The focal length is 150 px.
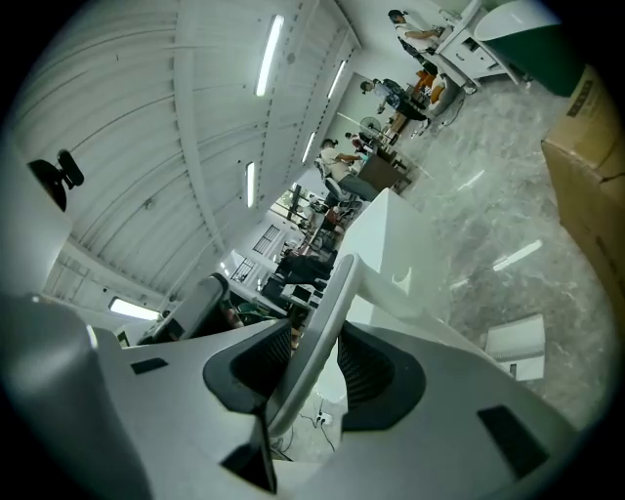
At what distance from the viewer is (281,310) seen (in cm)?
383.3

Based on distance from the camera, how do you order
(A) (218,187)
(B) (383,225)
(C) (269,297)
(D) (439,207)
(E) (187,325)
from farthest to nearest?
(C) (269,297), (A) (218,187), (D) (439,207), (B) (383,225), (E) (187,325)

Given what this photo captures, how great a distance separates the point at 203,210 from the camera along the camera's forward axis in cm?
227.4

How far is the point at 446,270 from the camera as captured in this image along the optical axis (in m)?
0.817

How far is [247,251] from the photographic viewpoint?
3861 mm

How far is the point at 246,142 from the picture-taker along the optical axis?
2.354 metres

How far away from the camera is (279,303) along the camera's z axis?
12.809 ft

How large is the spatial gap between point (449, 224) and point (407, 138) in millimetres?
3785

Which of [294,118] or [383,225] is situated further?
[294,118]

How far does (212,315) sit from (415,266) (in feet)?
3.055

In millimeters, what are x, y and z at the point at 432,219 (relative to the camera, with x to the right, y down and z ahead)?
(1134, -287, 1191)

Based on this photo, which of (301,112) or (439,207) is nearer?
(439,207)

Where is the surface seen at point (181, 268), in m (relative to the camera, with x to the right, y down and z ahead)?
(-2.733, 0.391, 2.430)

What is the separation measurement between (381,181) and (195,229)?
3435 mm

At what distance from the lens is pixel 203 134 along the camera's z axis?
4.737 feet

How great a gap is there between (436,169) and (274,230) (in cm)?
492.6

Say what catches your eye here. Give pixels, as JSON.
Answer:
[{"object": "dustpan", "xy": [330, 307]}]

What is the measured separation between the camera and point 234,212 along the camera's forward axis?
3.462m
